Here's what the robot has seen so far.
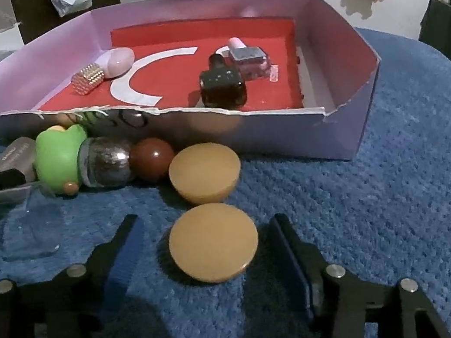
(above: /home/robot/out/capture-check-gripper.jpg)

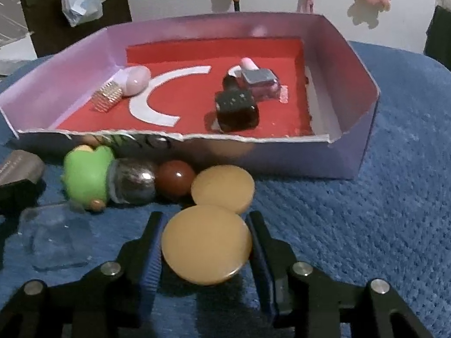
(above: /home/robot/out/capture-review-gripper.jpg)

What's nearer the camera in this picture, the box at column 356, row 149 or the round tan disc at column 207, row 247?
the round tan disc

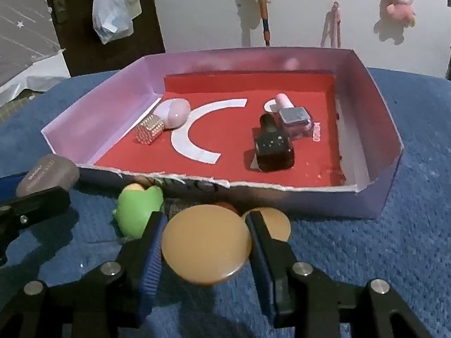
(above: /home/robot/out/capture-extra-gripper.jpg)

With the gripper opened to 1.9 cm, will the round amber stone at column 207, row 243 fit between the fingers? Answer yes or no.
no

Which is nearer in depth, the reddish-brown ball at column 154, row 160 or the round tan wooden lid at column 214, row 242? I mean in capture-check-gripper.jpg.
the round tan wooden lid

